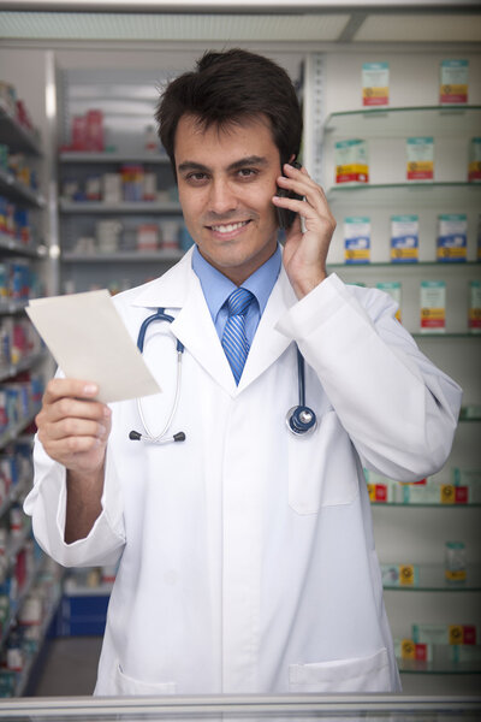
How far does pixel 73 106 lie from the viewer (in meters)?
5.27

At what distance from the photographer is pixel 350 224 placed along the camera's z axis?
110 inches

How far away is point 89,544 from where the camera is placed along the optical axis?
130 cm

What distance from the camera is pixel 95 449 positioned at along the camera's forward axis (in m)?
1.15

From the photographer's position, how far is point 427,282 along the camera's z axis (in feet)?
9.18

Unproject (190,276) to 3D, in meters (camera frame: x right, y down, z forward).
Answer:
(-0.12, -0.20, 1.53)

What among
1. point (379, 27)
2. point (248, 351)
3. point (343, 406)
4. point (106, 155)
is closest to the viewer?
point (343, 406)

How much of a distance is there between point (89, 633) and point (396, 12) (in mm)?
4570

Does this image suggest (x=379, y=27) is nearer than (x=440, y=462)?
No

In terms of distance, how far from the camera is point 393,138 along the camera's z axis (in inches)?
110

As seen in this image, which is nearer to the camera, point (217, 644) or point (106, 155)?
point (217, 644)

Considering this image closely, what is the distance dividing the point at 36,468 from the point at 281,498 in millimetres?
493

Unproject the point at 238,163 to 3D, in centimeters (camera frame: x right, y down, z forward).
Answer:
(0, -41, 137)

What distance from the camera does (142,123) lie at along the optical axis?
17.4 feet

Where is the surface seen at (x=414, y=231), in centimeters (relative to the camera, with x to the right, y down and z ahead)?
(74, -55, 280)

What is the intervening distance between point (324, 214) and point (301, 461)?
513 millimetres

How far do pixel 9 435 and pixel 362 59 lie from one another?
258 cm

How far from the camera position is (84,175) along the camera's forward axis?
5398mm

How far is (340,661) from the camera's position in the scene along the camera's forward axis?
1351mm

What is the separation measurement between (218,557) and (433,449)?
0.48 meters

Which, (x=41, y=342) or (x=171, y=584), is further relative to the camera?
(x=41, y=342)

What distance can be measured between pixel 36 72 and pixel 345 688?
16.0 feet

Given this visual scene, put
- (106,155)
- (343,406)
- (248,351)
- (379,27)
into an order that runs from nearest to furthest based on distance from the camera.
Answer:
(343,406), (248,351), (379,27), (106,155)
